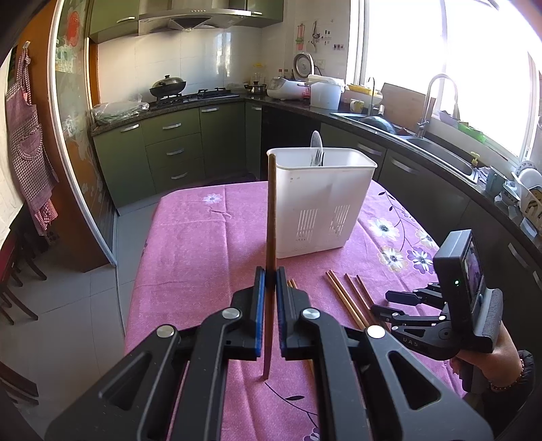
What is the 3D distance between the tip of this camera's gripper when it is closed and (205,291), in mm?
178

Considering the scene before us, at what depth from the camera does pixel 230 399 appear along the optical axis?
6.38 inches

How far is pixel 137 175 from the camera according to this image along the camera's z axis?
1.400m

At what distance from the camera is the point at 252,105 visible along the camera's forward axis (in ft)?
4.826

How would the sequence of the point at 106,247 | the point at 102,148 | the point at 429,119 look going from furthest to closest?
the point at 102,148
the point at 106,247
the point at 429,119

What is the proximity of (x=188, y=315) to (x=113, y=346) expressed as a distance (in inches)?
38.68

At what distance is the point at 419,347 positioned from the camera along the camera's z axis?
0.446 ft

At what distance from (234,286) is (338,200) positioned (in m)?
0.185

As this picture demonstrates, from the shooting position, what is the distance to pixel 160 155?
142.9cm

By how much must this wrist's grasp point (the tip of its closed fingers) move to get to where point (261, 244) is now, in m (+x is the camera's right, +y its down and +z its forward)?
(-0.012, 0.002, 0.216)

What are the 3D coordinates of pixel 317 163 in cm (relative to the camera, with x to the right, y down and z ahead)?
(6.8, -8.3, 28.2)

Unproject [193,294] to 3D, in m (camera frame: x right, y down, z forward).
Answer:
(-0.105, 0.101, 0.266)

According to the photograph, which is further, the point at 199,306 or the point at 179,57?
the point at 179,57

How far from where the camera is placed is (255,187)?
0.492 meters

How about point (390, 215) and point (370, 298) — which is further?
point (390, 215)

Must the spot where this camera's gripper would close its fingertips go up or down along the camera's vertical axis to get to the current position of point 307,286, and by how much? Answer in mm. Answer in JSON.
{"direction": "down", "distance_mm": 57}

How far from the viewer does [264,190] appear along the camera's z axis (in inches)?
18.93

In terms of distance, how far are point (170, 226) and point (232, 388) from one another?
30.4cm

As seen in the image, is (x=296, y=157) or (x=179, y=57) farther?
(x=179, y=57)

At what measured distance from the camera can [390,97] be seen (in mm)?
1003

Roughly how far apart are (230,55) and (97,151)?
1.591 meters

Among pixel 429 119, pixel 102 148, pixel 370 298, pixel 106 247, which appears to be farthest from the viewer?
pixel 102 148

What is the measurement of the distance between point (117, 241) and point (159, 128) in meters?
0.903

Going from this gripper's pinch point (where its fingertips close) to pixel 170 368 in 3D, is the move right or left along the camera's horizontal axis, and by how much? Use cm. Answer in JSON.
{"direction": "left", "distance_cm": 3.1}

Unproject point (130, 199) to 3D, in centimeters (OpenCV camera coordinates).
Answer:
(-116.9, -19.5, 147.6)

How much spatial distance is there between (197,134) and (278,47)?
1.223 meters

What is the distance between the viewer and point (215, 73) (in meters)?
1.681
